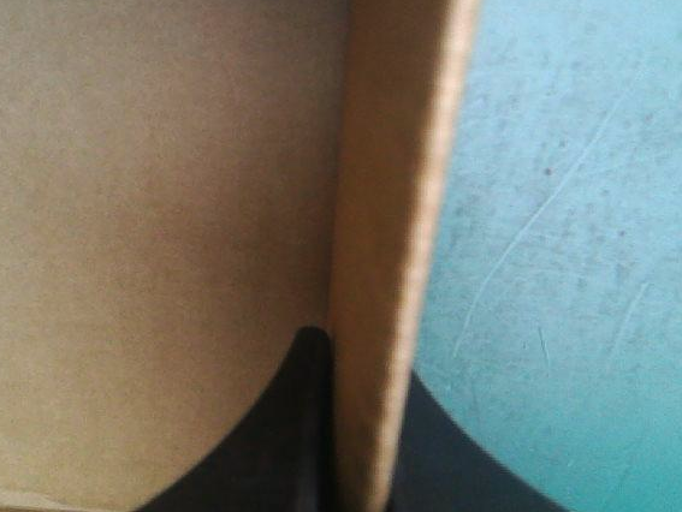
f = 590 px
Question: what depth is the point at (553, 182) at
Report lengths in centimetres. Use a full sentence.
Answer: Relative to the camera, the point at (553, 182) sits at a depth of 18.7 cm.

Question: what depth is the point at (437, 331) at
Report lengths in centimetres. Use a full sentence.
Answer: Relative to the camera, the point at (437, 331) sits at a depth of 19.4 cm.

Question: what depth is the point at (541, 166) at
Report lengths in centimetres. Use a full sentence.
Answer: Relative to the camera, the point at (541, 166) sits at a depth of 18.6 cm.

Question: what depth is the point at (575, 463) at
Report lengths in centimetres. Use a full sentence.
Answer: Relative to the camera, the point at (575, 463) sits at a depth of 20.6 cm.

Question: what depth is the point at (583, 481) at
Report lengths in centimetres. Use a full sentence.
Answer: Relative to the camera, the point at (583, 481) sits at a depth of 20.8 cm.

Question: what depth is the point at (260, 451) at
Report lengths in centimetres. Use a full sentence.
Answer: Relative to the camera, the point at (260, 451) sits at a depth of 7.8 cm.

